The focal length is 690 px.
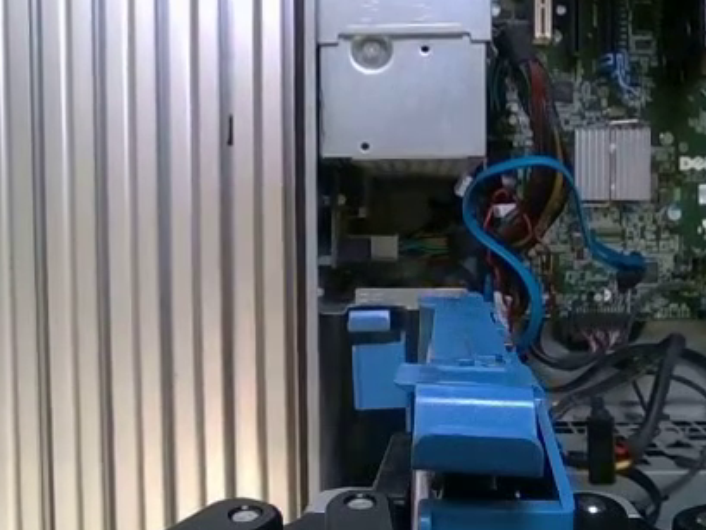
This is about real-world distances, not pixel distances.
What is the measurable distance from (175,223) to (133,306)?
58 mm

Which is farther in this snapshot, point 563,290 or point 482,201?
point 563,290

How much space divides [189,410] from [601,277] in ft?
0.874

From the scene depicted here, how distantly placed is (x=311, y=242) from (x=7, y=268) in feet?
0.903

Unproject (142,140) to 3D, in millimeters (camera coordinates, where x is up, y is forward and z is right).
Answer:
(78, 434, -130)

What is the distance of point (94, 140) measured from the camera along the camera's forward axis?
43.6 centimetres

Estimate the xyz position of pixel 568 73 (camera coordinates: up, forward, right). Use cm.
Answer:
(11.1, 38.5, 12.5)

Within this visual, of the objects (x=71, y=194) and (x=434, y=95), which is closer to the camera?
(x=434, y=95)

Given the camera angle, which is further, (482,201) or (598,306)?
(598,306)

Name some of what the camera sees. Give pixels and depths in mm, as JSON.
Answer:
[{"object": "blue carrier", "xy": [487, 501], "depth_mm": 109}]

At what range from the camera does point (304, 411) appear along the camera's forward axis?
0.865 feet

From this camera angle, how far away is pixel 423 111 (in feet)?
0.833

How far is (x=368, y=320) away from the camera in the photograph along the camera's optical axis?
26.6cm

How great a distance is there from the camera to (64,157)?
43.8cm

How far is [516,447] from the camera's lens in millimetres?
109

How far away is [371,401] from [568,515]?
16.6cm

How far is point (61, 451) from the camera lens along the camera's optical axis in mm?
447

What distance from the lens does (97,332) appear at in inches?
17.40
